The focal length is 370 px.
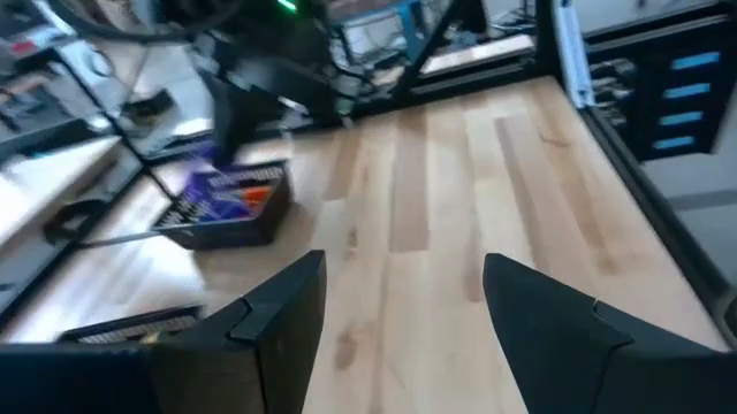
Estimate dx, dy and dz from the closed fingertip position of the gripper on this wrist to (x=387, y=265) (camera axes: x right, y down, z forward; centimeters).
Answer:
(0.6, 3.3, 24.6)

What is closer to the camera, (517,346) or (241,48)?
(517,346)

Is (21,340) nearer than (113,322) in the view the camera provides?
No

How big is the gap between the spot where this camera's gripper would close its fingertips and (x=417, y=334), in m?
0.201

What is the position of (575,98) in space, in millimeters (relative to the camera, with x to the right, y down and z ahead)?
(254, -139, 460)

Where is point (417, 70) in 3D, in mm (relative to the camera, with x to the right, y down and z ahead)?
(69, -207, 553)

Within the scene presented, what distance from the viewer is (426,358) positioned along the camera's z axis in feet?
0.902

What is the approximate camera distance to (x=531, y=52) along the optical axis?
0.548 meters

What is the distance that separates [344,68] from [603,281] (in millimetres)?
534

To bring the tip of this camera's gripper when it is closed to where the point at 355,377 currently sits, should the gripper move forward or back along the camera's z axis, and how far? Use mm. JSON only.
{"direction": "forward", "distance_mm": 171}

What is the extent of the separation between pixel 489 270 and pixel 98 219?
2.316 feet

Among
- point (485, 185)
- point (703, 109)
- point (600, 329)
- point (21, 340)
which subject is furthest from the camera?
point (703, 109)

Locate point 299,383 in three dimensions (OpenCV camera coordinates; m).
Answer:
(-0.016, 0.038, 0.081)

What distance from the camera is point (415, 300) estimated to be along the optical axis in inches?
12.46

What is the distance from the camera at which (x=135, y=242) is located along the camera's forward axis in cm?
53.6

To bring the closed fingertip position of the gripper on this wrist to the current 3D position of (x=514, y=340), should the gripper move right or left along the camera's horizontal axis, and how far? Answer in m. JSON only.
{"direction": "right", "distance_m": 0.024}

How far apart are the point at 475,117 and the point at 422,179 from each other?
0.469 feet

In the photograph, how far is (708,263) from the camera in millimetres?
262

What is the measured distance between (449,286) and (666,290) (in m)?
0.152

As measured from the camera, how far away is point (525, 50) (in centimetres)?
56.4

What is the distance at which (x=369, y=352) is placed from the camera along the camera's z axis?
29.3cm

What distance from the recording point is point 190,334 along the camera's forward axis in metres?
0.062

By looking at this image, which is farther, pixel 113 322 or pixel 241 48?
pixel 113 322

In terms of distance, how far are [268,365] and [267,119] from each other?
0.266 m

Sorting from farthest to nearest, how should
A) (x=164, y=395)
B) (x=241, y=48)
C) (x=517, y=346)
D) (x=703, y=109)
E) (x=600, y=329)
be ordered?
(x=703, y=109) > (x=241, y=48) > (x=517, y=346) > (x=600, y=329) > (x=164, y=395)

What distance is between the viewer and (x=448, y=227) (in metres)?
0.370

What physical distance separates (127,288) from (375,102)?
0.432 meters
